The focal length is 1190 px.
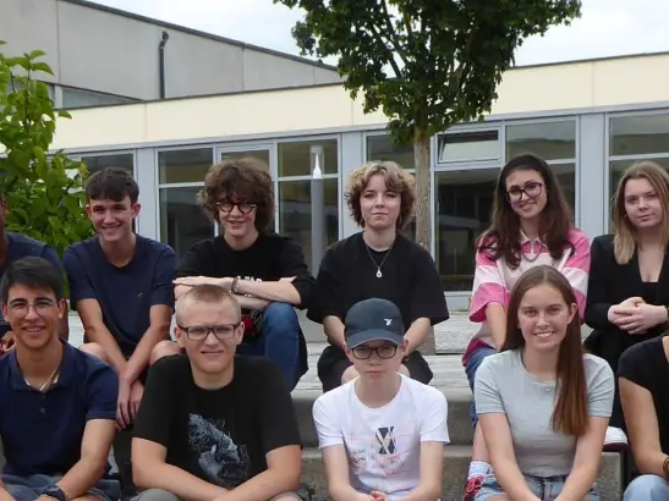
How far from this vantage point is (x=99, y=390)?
3977 mm

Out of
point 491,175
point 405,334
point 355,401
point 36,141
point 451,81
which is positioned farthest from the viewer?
point 491,175

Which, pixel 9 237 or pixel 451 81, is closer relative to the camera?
pixel 9 237

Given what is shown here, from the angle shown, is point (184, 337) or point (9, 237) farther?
point (9, 237)

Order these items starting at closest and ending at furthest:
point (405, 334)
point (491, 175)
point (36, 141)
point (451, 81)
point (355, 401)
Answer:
point (355, 401) → point (405, 334) → point (36, 141) → point (451, 81) → point (491, 175)

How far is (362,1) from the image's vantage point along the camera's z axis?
1094 centimetres

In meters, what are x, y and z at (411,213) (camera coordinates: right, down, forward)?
(0.33, -0.16, 5.17)

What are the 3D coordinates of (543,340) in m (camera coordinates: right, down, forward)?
(0.66, 0.29, 3.83)

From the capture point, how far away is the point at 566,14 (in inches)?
434

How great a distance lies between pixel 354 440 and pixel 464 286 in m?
14.5

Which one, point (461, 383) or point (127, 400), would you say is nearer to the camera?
point (127, 400)

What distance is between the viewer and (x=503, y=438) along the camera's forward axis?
384 centimetres

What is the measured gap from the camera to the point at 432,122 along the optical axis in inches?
441

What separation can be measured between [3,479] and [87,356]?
1.65 feet

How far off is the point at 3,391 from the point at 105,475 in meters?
0.49

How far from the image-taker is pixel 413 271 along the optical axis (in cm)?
487

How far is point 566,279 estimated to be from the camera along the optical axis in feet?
14.3

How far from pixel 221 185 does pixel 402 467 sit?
1.54 meters

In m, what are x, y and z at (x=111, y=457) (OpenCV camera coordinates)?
(-0.88, 0.82, 4.64)

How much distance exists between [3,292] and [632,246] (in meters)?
2.43

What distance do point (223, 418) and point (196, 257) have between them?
117 centimetres

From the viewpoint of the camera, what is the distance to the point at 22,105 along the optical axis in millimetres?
5604

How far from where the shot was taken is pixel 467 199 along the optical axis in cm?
1890
